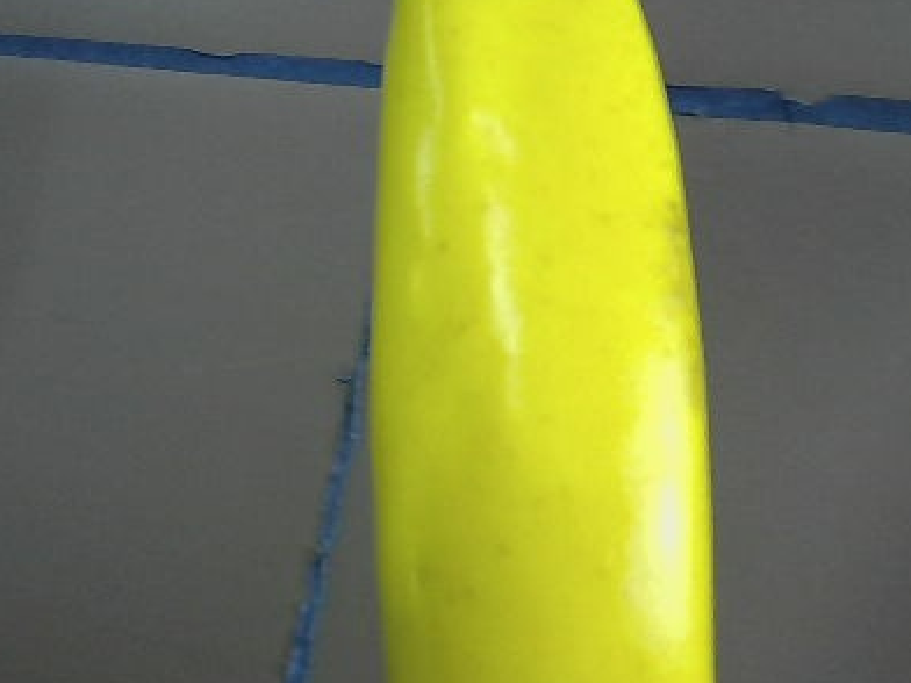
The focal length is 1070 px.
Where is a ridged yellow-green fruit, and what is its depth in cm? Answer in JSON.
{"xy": [535, 386], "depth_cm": 11.4}
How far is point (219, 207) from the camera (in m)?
0.42
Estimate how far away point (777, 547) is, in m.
0.31
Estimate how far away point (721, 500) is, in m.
0.32
